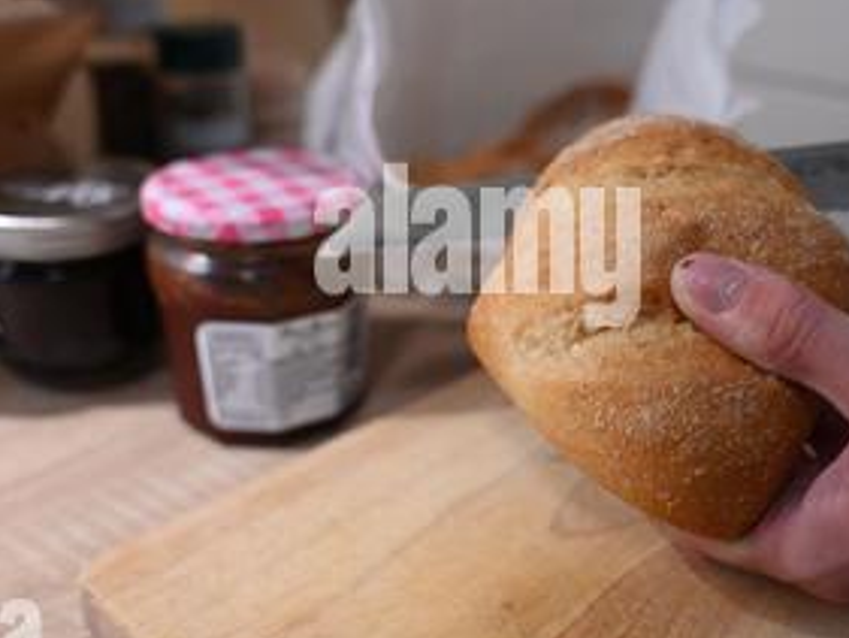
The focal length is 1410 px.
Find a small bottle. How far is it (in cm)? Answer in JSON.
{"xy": [122, 37], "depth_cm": 61.3}
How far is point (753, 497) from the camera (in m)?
0.397
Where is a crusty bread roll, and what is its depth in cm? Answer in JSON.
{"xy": [657, 358], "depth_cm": 39.5}
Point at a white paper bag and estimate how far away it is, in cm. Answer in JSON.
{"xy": [518, 22], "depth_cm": 63.1}
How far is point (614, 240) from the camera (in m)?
0.402
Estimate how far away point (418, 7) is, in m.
0.595
